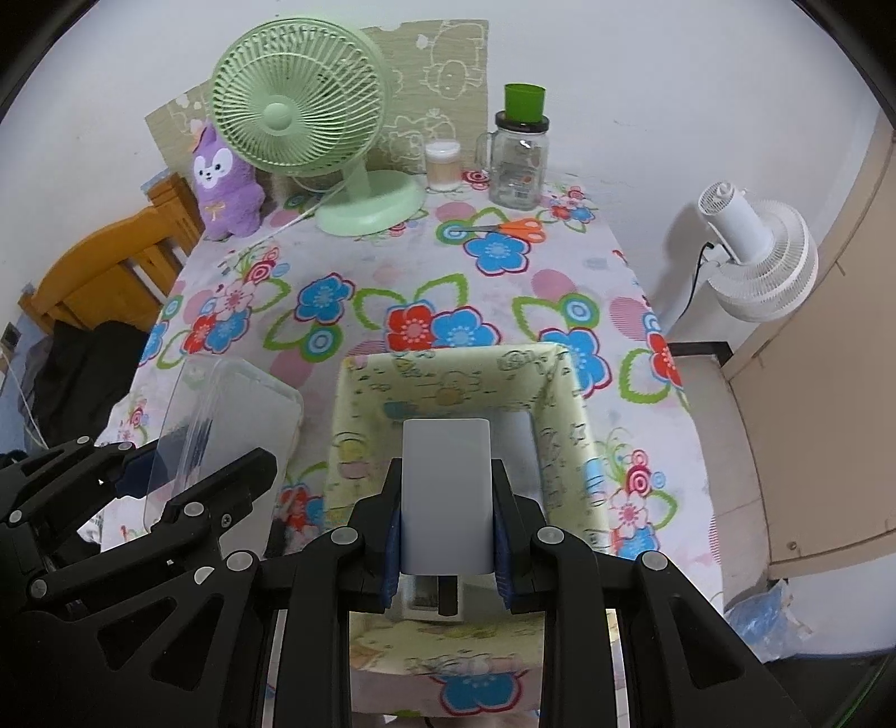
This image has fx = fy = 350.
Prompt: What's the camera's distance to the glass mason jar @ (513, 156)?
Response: Measured from the camera, the glass mason jar @ (513, 156) is 38.0 cm away.

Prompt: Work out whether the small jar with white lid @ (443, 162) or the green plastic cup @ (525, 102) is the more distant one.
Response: Measured from the camera, the farther of the small jar with white lid @ (443, 162) and the green plastic cup @ (525, 102) is the small jar with white lid.

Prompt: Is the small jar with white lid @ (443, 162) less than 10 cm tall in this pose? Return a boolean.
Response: true

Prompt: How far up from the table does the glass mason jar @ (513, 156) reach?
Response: As it sits, the glass mason jar @ (513, 156) is 13.0 cm tall.

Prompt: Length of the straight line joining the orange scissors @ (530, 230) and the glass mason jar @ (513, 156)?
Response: In the real scene, the orange scissors @ (530, 230) and the glass mason jar @ (513, 156) are separated by 10.8 cm, point to point.

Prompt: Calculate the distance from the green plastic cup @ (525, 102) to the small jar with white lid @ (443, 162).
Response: The straight-line distance between the green plastic cup @ (525, 102) and the small jar with white lid @ (443, 162) is 16.5 cm.

